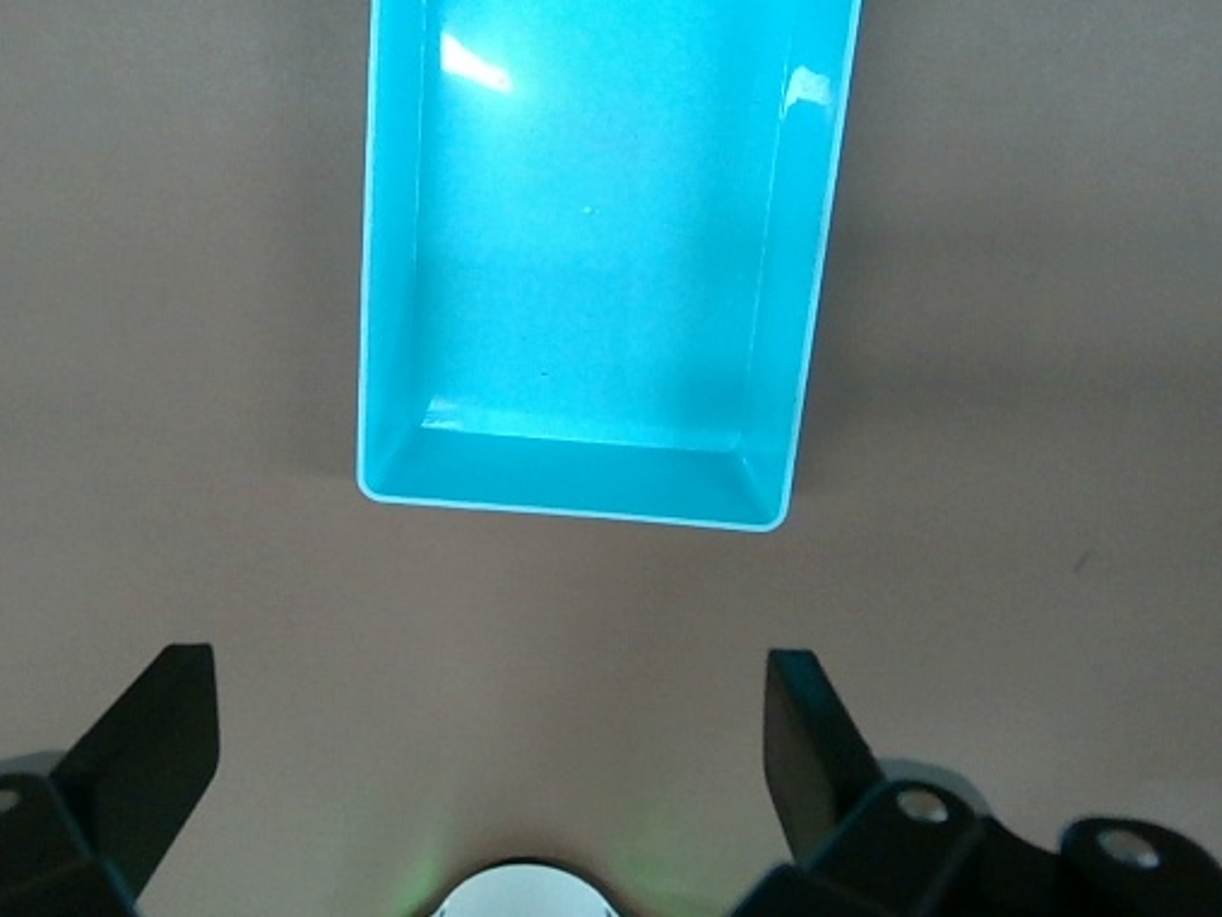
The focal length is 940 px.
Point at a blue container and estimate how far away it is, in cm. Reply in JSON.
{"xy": [607, 85], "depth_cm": 56.9}
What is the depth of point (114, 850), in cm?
11.9
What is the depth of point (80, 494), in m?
0.64
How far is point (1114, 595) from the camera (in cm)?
64.6
